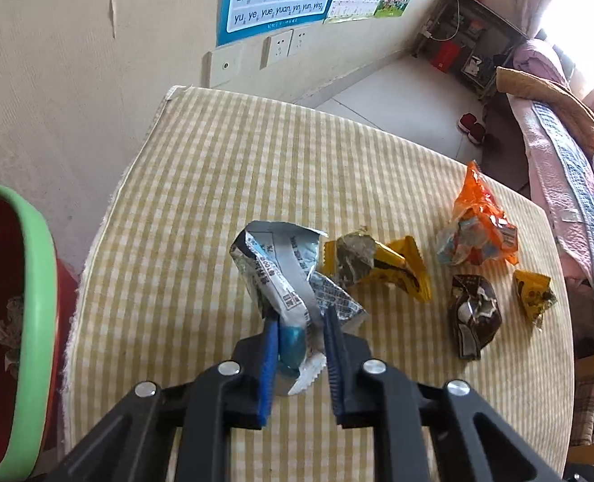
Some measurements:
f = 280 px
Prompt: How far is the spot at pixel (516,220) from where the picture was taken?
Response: 278 mm

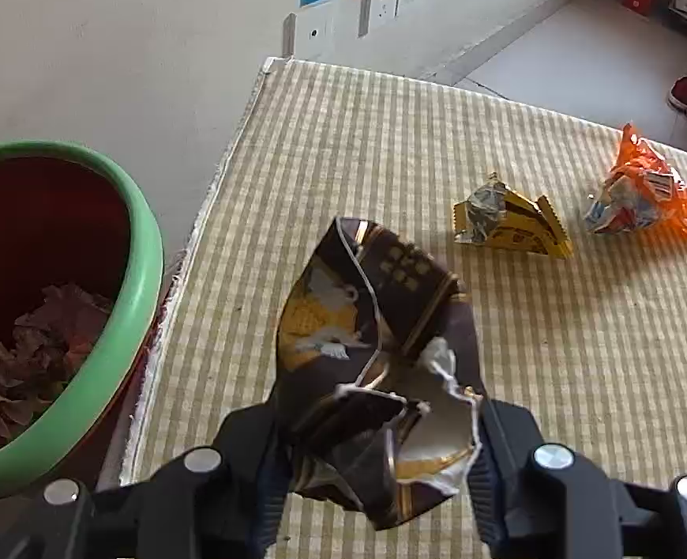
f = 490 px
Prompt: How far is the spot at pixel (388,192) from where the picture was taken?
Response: 323 mm

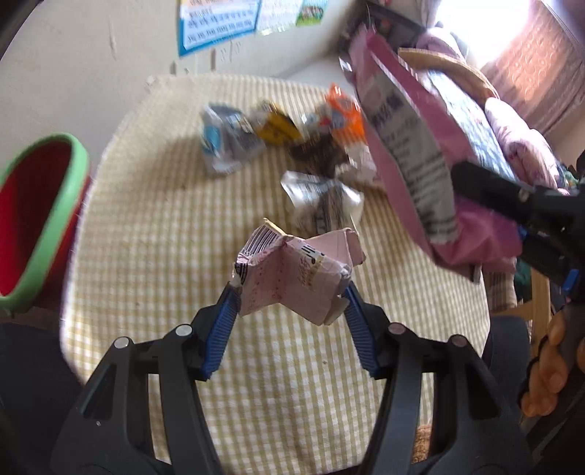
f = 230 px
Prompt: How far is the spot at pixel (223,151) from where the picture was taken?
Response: 208 mm

